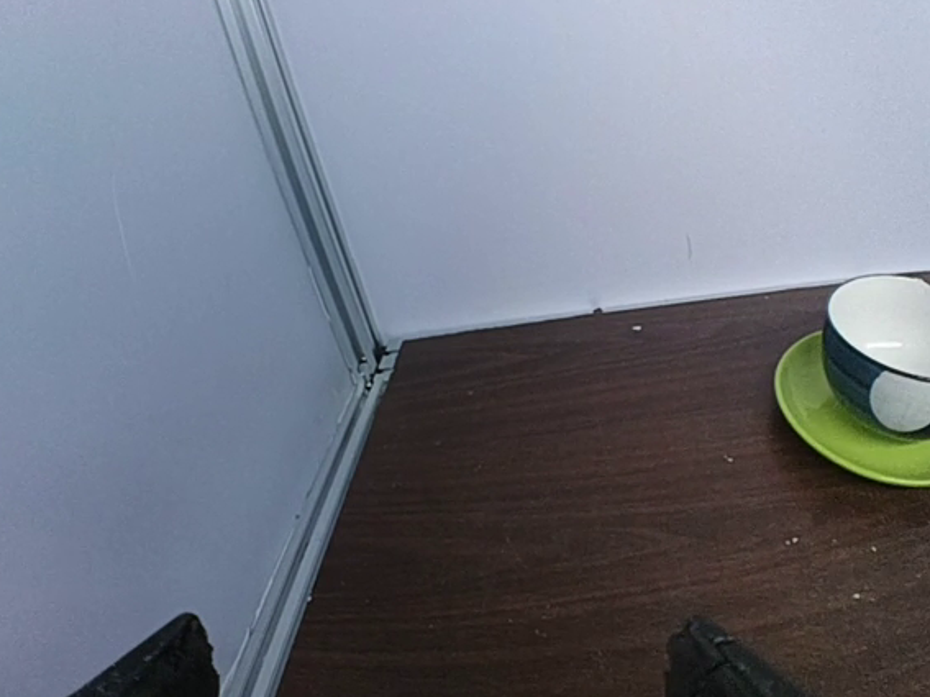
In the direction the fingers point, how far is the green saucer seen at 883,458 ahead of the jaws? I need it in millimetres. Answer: 130 millimeters.
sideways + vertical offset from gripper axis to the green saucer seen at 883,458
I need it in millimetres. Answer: Right: 243 millimeters, down: 53 millimeters.
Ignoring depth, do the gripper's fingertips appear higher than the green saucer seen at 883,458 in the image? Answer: No.
